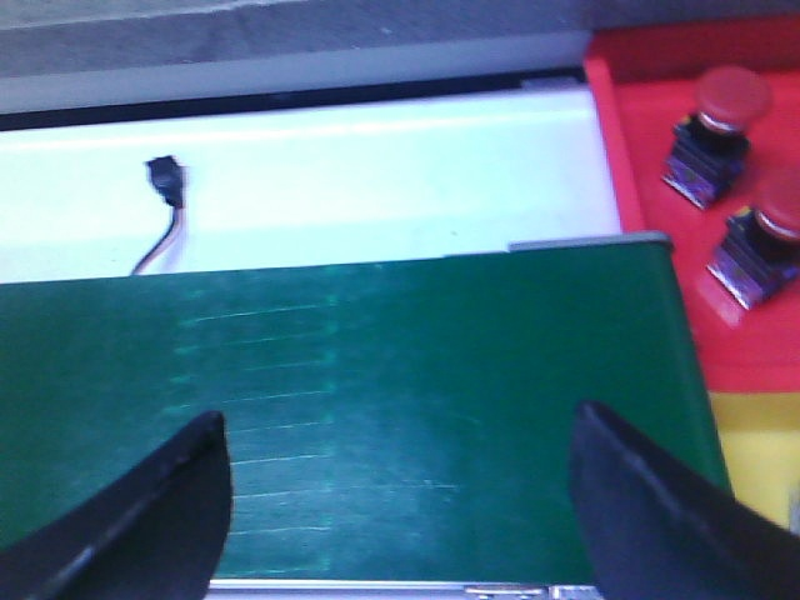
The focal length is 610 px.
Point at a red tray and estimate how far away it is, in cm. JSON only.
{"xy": [643, 71], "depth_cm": 42.0}
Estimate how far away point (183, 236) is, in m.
0.416
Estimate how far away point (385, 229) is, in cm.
40.1
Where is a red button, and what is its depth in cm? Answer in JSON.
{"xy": [734, 96], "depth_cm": 32.5}
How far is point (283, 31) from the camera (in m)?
0.388
